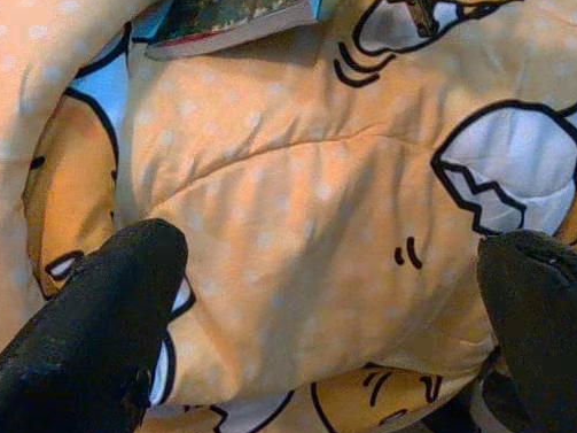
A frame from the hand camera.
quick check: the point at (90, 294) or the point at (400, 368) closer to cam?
The point at (90, 294)
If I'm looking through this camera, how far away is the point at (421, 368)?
0.504 m
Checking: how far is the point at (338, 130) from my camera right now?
0.319 m
